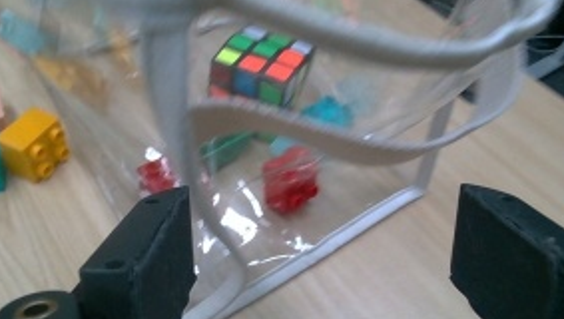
### Depth to the spot at (x=327, y=106), please.
33.8 cm

### Check whether the distance from the camera to the spot at (x=194, y=0) is below 6 cm. Yes or no?
No

### Please tell me the depth of the spot at (x=30, y=170) as seen from the camera.
25.9 cm

### Can you estimate how far the spot at (x=194, y=0) is from the spot at (x=44, y=162)?
21.9 cm

